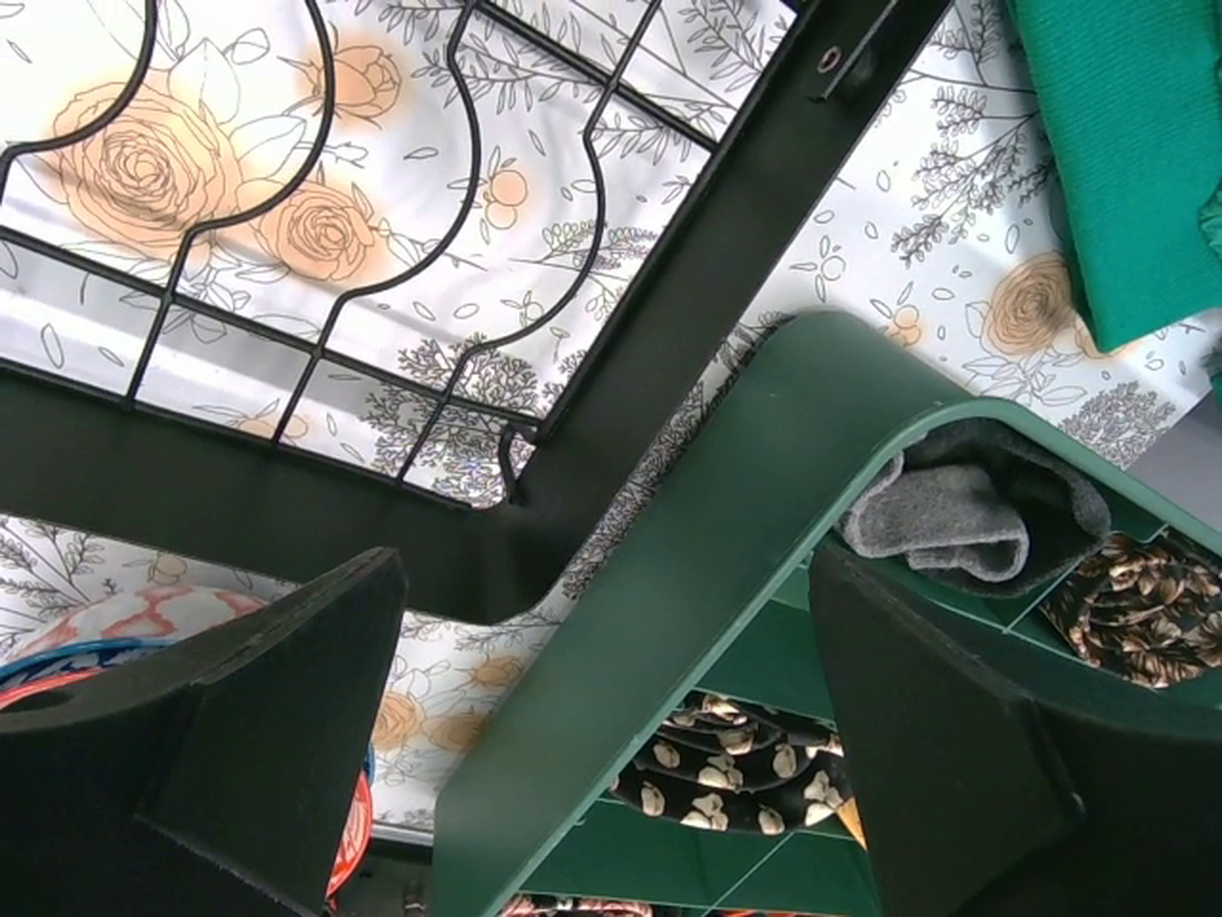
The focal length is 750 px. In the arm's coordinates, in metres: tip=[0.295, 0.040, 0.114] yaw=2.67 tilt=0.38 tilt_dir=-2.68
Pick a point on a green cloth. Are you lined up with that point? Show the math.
Green cloth: pixel (1121, 67)
Going straight down, the gripper lands at: (532, 353)
Offset right in the image ~ 0.150 m
Offset up in the image ~ 0.080 m
Image right, in the arm's axes = (cos(yaw), sin(yaw)) = (cos(2.67), sin(2.67)) = (-0.891, 0.454)
Image up, in the arm's axes = (-sin(yaw), cos(yaw)) = (-0.454, -0.891)
Move = offset right * image right + offset up * image up = 0.150 * (-0.891, 0.454) + 0.080 * (-0.454, -0.891) = (-0.170, -0.003) m
Goal = tip + move = (0.295, 0.040) + (-0.170, -0.003) = (0.125, 0.037) m
Length of the move = sqrt((-0.170)**2 + (-0.003)**2) = 0.170 m
Lined up (within 0.02 m)? 0.170 >= 0.02, so no
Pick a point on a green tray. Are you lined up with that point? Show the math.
Green tray: pixel (697, 602)
Going straight down, the gripper lands at: (532, 353)
Offset right in the image ~ 0.035 m
Offset up in the image ~ -0.053 m
Image right, in the arm's axes = (cos(yaw), sin(yaw)) = (cos(2.67), sin(2.67)) = (-0.891, 0.454)
Image up, in the arm's axes = (-sin(yaw), cos(yaw)) = (-0.454, -0.891)
Move = offset right * image right + offset up * image up = 0.035 * (-0.891, 0.454) + (-0.053) * (-0.454, -0.891) = (-0.007, 0.063) m
Goal = tip + move = (0.295, 0.040) + (-0.007, 0.063) = (0.288, 0.103) m
Length of the move = sqrt((-0.007)**2 + 0.063**2) = 0.063 m
Lined up (within 0.02 m)? 0.063 >= 0.02, so no
